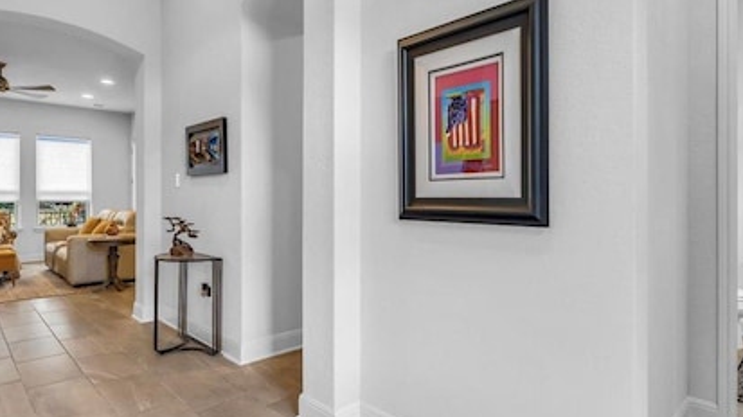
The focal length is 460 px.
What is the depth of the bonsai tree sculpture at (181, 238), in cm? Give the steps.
Opposite edges: (178, 215), (178, 256)
True size ≈ 31.3 cm
Size in pixels = 256 − 215 = 41 px
Depth = focal length × true size ÷ size in pixels = 460 × 31.3 ÷ 41 = 351.2 cm
